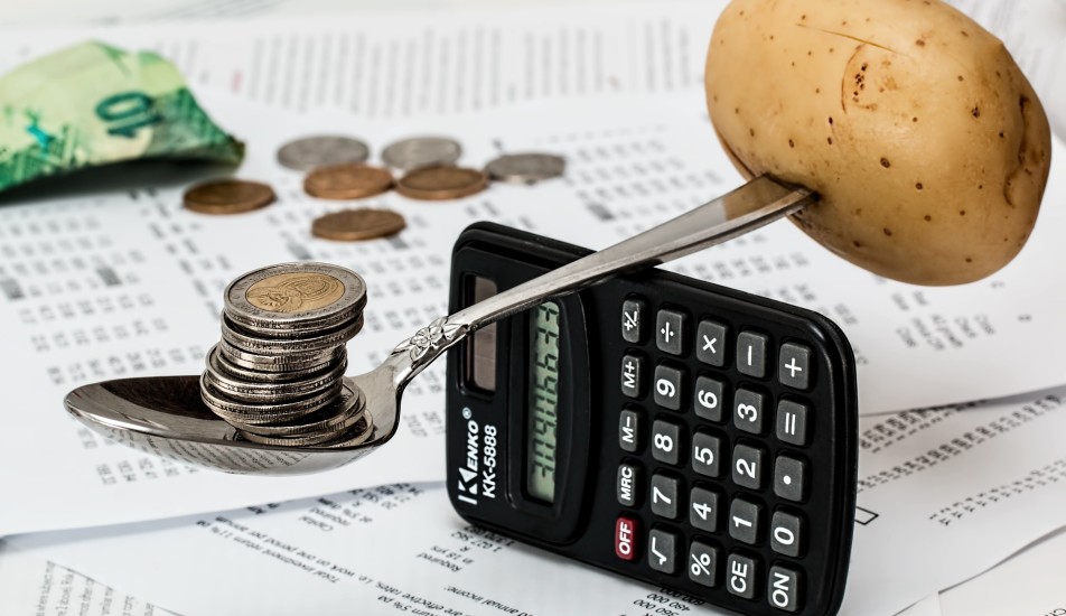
Along the camera's viewing axis, the metal spoon located at [383, 389] is 40.4 cm out.
Of the two, the copper coin located at [357, 224] and the calculator lcd display located at [542, 402], the farther is the copper coin.
End to end, the calculator lcd display located at [542, 402] spans about 3.6 cm.
The physical length of the copper coin located at [357, 224] comes to roughly 2.4 cm.
